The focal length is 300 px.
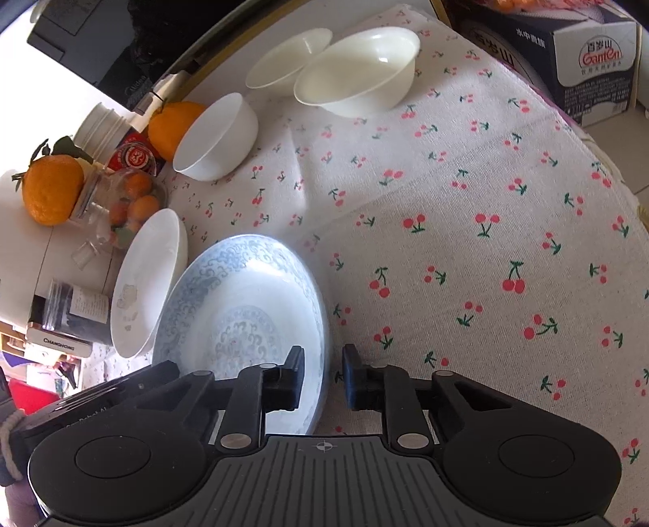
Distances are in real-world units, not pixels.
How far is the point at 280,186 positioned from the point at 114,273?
1.130 feet

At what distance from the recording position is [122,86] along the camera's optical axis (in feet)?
0.94

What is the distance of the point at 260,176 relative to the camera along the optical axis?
284mm

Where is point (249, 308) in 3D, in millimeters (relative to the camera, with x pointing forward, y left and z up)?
(220, 57, -21)

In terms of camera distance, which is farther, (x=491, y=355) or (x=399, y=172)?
(x=399, y=172)

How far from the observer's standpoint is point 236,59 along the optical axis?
0.35m

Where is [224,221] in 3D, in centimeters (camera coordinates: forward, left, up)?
(29.0, 10.2, 5.9)

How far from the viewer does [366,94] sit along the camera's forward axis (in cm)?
18.3

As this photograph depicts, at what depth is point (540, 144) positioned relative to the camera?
5.59 inches

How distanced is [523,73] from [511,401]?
621 millimetres

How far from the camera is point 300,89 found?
23.0 cm

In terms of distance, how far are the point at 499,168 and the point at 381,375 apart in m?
0.15

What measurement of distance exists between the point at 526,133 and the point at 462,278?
11.1 cm

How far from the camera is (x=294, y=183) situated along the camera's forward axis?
25.0cm

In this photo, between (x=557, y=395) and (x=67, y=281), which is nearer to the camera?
(x=557, y=395)

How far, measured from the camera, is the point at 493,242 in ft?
0.49

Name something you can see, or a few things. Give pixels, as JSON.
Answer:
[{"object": "cardboard box", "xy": [568, 53]}]

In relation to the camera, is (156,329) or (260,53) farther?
(260,53)
